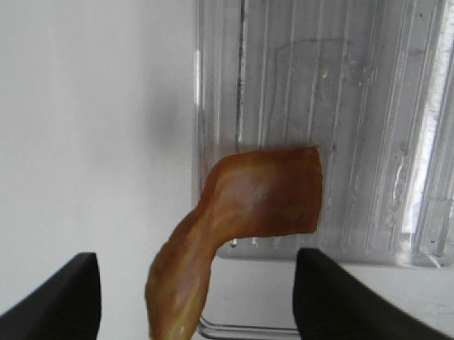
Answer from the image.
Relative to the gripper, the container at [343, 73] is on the right.
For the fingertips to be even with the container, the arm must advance 0.077 m.
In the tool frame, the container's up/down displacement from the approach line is 0.050 m up.
